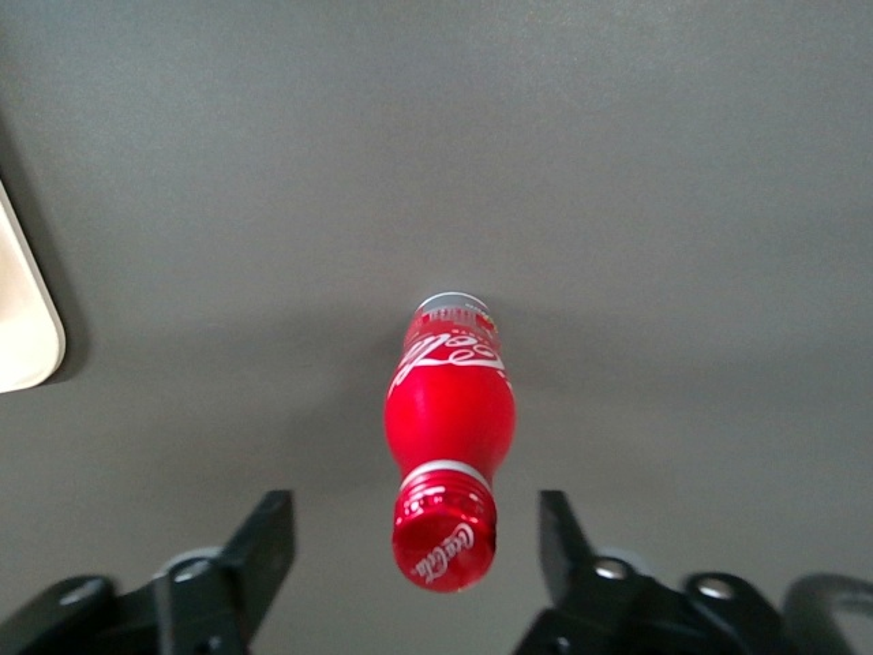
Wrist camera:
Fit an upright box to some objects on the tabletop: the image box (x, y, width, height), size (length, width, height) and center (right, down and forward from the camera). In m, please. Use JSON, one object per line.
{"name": "red Coca-Cola bottle", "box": [385, 292, 131, 300], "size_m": [0.039, 0.036, 0.185], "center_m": [0.006, 0.017, 0.208]}

